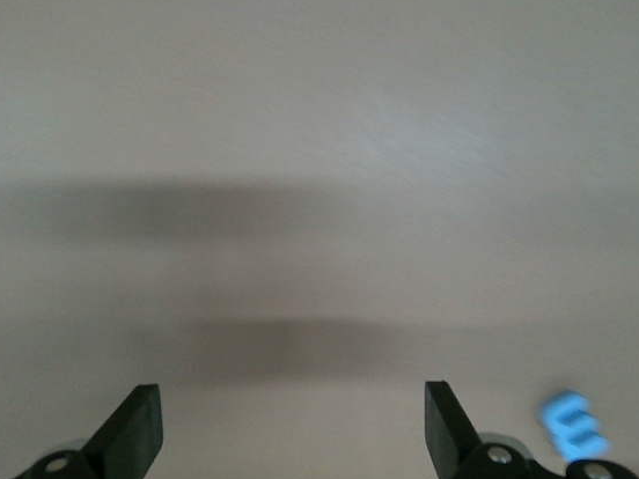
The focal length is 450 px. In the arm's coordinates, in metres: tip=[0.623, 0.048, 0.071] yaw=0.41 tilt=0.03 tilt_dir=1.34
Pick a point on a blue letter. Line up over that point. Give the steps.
Blue letter: at (570, 424)
Spot straight below the gripper: (299, 326)
Offset right in the image ≈ 0.153 m
Offset up in the image ≈ -0.063 m
Image right, in the arm's axes = (cos(yaw), sin(yaw)) = (cos(0.41), sin(0.41)) = (0.917, 0.399)
Image up, in the arm's axes = (-sin(yaw), cos(yaw)) = (-0.399, 0.917)
Move = offset right × image right + offset up × image up = 0.153 × (0.917, 0.399) + (-0.063) × (-0.399, 0.917) = (0.165, 0.003) m
Target = tip + move = (0.623, 0.048) + (0.165, 0.003) = (0.788, 0.051) m
Distance to move = √(0.165² + 0.003²) = 0.165 m
Lined up before moving (within 0.02 m)? 0.165 ≥ 0.02, so no
